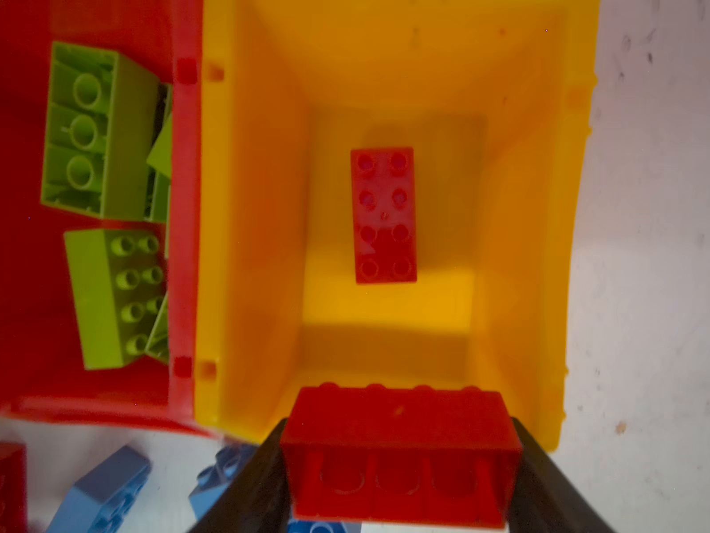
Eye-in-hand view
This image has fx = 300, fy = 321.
What does the bin brick measure across in cm? Round it. Tell me briefly. Answer: 3 centimetres or so.
